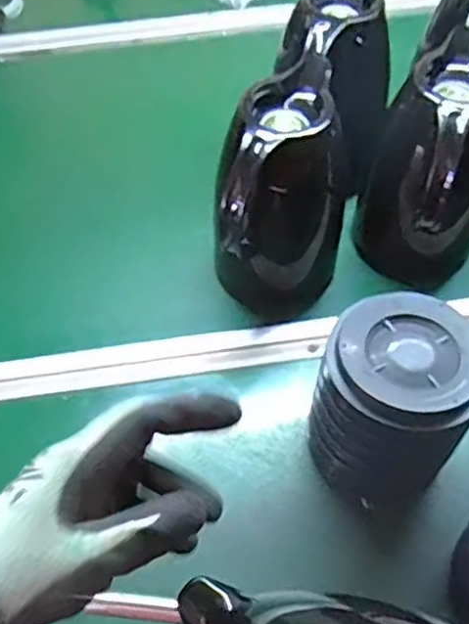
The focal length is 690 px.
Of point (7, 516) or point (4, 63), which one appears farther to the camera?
point (4, 63)

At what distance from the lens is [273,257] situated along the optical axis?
677mm

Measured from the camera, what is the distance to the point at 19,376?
2.191 feet

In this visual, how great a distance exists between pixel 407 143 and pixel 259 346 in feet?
0.76

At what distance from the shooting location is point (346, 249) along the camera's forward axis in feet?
2.54

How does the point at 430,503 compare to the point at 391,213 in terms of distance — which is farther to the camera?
the point at 391,213

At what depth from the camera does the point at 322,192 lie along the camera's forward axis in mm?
657

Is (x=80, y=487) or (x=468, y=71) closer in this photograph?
(x=80, y=487)

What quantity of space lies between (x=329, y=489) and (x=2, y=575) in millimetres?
378

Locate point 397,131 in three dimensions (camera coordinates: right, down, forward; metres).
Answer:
(0.148, -0.162, 0.659)

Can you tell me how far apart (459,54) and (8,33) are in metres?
0.63

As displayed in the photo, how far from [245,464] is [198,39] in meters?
0.61

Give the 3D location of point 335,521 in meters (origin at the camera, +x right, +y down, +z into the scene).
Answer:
(0.088, 0.184, 0.585)

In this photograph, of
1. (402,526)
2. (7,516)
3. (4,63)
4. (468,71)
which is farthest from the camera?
(4,63)

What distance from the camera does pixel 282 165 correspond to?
63.0 centimetres

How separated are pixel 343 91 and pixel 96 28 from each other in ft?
1.53

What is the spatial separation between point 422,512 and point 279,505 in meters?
0.12

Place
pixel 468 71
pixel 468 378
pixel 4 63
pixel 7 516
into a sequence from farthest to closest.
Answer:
pixel 4 63 → pixel 468 71 → pixel 468 378 → pixel 7 516

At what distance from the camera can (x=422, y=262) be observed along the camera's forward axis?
0.74 meters

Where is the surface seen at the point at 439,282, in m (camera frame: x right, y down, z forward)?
(0.220, -0.029, 0.758)

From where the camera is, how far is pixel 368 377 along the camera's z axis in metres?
0.50

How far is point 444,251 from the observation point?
0.73m

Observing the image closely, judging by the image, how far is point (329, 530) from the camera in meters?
0.58
